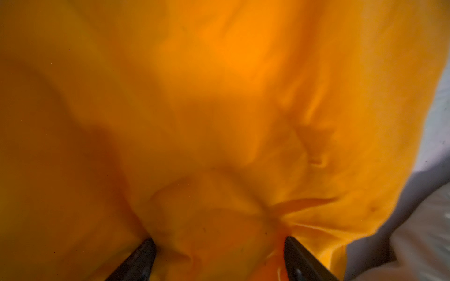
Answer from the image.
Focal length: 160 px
Query: Is the gripper's aim off the orange shorts seen at (219, 97) by no more than 2 inches?
Result: no
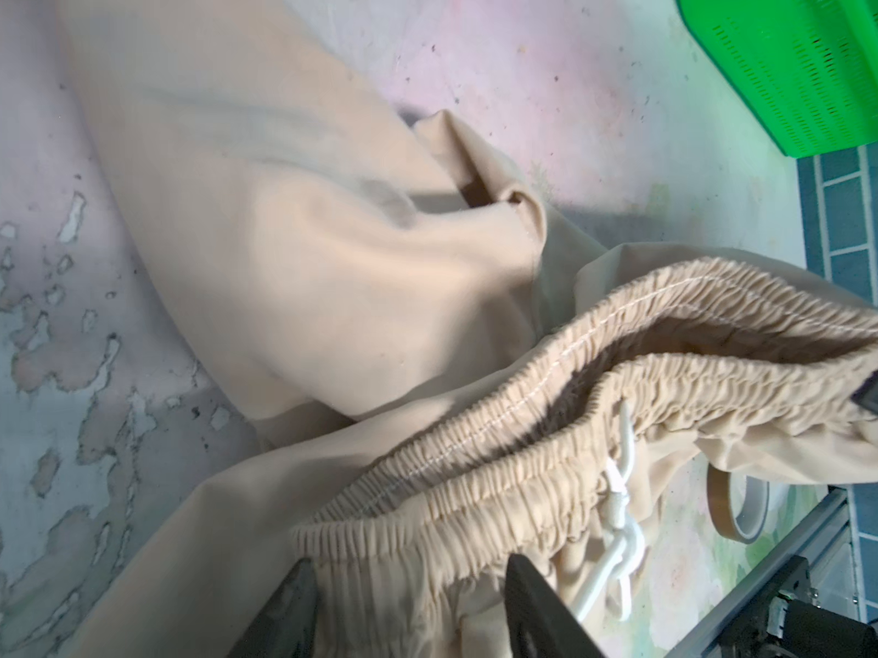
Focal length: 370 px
Query: Is the gripper's aim off the gathered waistband seen at (466, 455) by no more than 1.8 inches?
Result: yes
